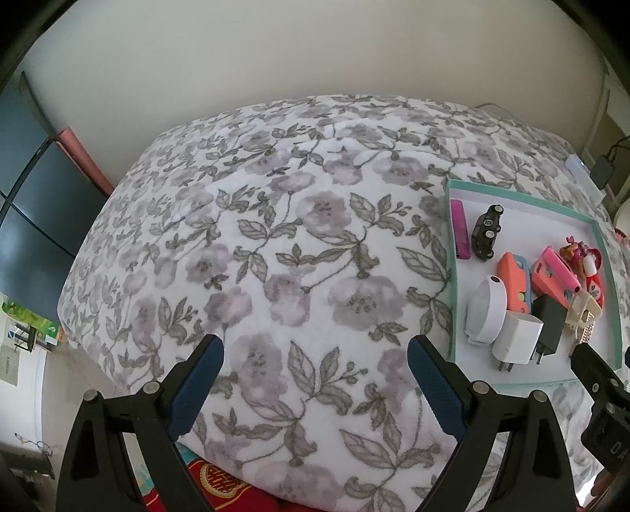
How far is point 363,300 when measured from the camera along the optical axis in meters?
0.24

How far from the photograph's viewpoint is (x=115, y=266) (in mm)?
363

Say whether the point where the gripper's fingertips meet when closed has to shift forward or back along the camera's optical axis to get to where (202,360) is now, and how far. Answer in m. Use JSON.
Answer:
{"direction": "back", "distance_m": 0.044}

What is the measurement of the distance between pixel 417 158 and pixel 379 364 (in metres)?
0.28

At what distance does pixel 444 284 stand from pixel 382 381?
0.12m

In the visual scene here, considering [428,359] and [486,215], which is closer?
[428,359]

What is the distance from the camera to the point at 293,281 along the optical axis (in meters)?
0.27

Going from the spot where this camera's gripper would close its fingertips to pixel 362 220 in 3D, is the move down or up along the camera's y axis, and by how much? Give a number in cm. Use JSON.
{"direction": "up", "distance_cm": 9.6}

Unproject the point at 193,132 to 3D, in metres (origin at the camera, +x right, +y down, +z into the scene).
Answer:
(-0.350, -0.401, 0.552)

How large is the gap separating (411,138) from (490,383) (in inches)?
14.55

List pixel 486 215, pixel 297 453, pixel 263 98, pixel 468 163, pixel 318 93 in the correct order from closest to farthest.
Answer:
pixel 297 453 < pixel 486 215 < pixel 468 163 < pixel 318 93 < pixel 263 98

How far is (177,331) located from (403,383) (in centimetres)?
26.8

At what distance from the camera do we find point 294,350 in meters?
0.23

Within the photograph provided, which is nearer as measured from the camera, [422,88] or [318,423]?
[318,423]

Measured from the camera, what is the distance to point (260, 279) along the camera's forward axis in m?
0.28

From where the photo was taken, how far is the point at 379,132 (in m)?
0.36

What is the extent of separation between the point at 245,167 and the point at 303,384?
33.0cm

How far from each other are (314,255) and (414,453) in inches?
9.28

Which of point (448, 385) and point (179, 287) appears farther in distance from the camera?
point (179, 287)

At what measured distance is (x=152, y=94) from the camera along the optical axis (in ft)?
1.72

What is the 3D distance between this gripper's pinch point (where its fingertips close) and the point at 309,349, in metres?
0.11

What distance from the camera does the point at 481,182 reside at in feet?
0.90

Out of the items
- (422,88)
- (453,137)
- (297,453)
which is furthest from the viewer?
(422,88)

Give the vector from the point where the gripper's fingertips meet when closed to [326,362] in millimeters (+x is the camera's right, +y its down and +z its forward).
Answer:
(12, 53, 90)

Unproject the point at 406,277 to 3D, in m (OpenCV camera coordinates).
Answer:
(0.097, 0.007, 0.242)

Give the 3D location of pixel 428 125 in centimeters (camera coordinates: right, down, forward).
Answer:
(21.3, -26.9, 35.3)

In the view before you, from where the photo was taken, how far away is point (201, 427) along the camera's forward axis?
0.21 meters
